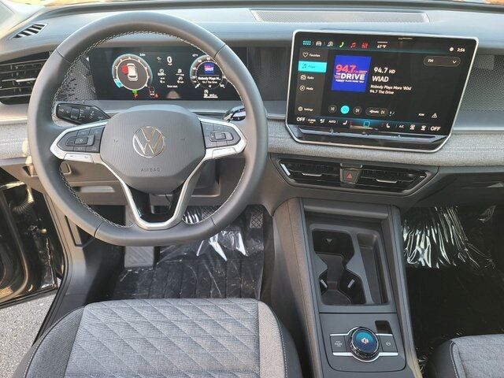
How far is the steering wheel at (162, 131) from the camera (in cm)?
59.1
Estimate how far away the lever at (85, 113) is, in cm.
62.2
